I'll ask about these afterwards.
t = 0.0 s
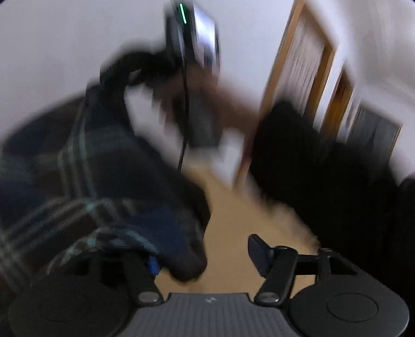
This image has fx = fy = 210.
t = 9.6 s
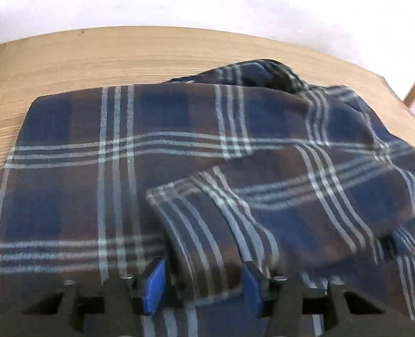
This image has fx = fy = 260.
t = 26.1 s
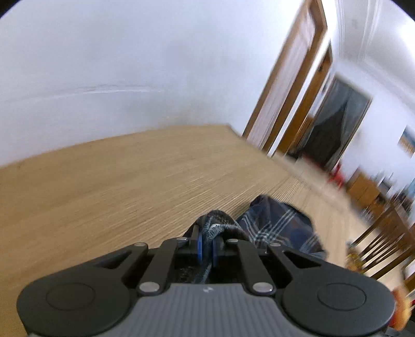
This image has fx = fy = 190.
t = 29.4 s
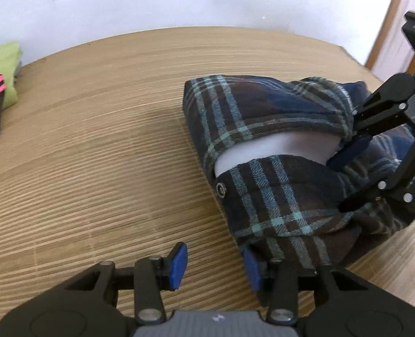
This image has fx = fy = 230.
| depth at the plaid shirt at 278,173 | 15.8 centimetres |
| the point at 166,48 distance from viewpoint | 49.8 centimetres |
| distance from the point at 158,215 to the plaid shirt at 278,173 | 12.9 centimetres |
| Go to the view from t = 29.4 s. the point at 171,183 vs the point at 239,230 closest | the point at 239,230 |
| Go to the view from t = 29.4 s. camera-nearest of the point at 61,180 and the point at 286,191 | the point at 286,191 |
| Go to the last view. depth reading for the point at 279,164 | 16.0 centimetres |
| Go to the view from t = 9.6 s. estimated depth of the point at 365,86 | 66.1 centimetres |
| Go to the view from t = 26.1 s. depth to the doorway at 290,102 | 187.5 centimetres |
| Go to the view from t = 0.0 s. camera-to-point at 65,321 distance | 3.5 centimetres |
